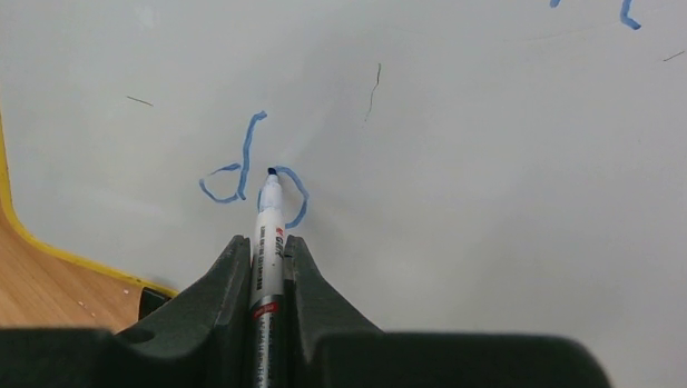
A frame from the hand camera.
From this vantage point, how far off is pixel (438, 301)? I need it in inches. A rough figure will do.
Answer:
Approximately 9in.
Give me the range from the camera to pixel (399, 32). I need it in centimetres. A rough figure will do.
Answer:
Approximately 16cm.
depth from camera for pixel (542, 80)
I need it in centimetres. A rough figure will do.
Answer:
Approximately 16cm.
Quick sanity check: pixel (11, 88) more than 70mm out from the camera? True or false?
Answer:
True.
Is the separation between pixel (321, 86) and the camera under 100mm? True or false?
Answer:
False.
